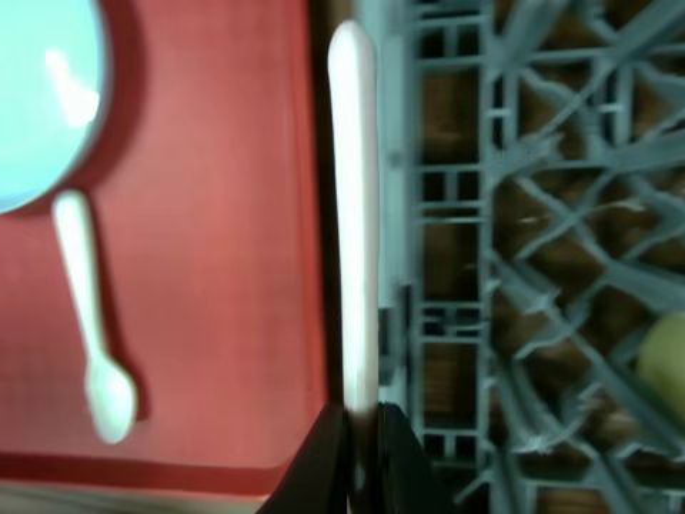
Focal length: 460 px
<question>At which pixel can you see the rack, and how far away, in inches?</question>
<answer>column 411, row 186, 9.7 inches</answer>
